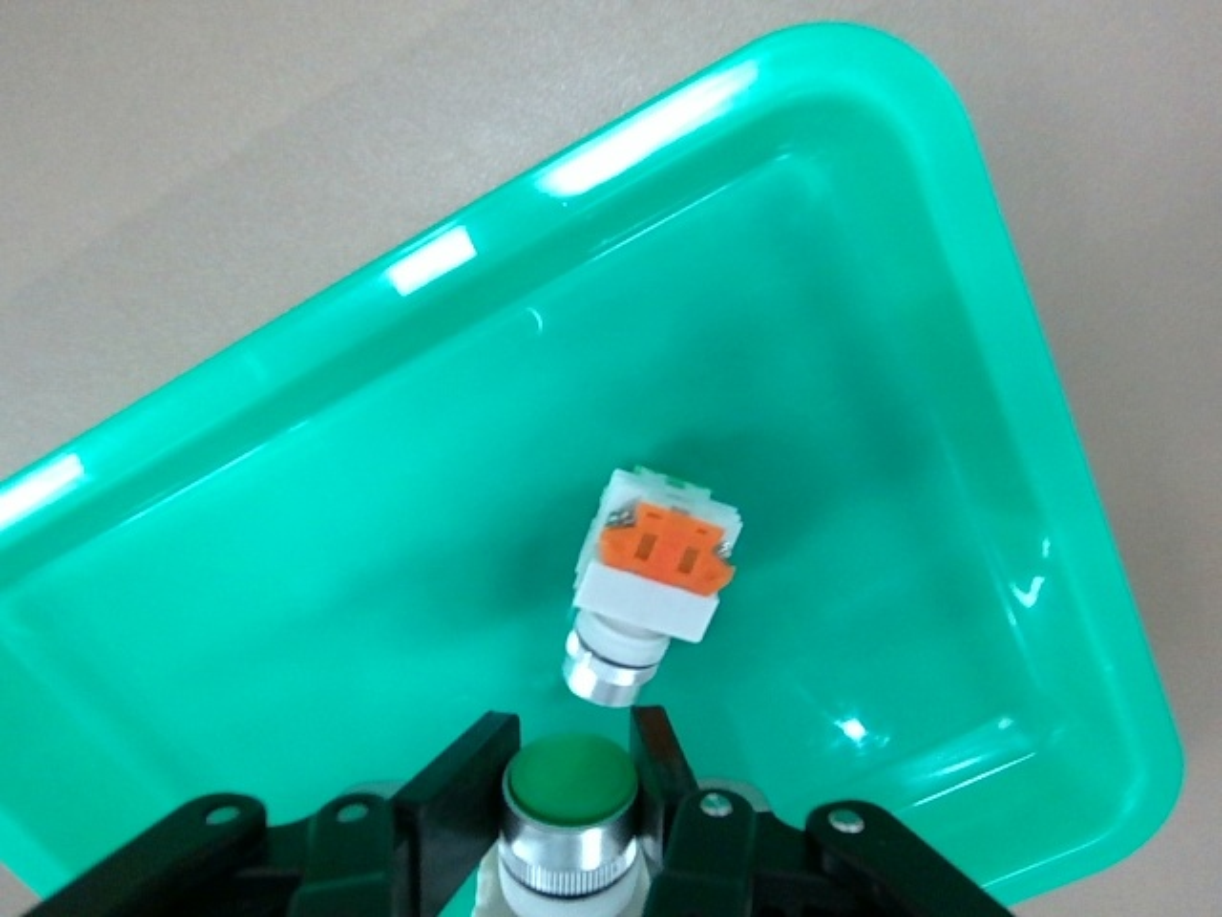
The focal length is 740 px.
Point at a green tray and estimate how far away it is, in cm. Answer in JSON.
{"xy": [898, 383], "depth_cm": 21.1}
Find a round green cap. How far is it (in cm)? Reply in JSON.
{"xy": [569, 786], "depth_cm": 14.0}
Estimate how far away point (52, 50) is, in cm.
18.1
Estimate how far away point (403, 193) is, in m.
0.193
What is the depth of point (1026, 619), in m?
0.231
